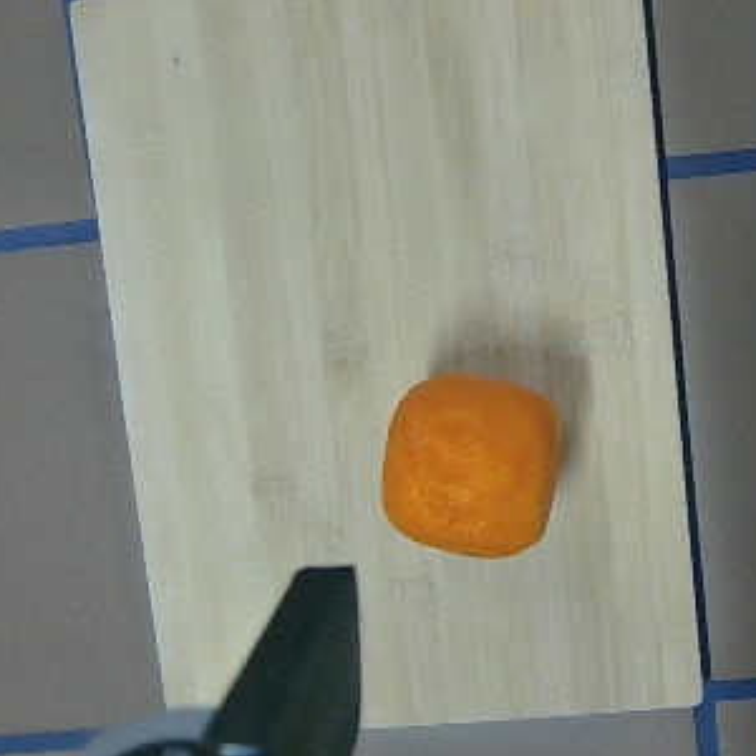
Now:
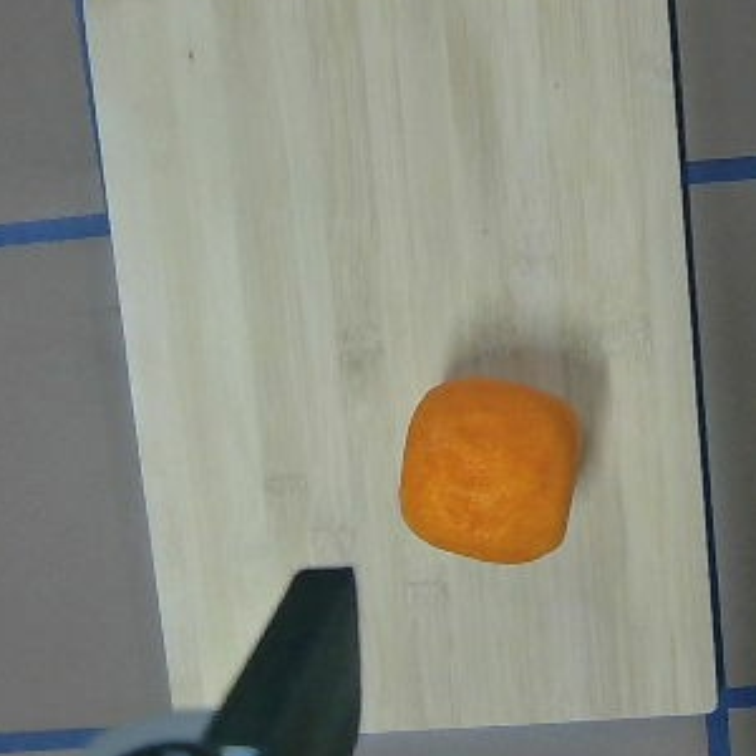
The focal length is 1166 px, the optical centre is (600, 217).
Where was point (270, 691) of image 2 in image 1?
on the gripper
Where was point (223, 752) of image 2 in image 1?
on the gripper
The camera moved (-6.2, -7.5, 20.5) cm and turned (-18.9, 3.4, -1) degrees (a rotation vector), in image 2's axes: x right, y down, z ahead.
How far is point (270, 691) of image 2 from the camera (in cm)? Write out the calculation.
In image 1: it moves with the camera, so can't triangulate
Depth by eye ≈ 11.9 cm
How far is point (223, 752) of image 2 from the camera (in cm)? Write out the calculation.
In image 1: it moves with the camera, so can't triangulate
Depth by eye ≈ 11.0 cm
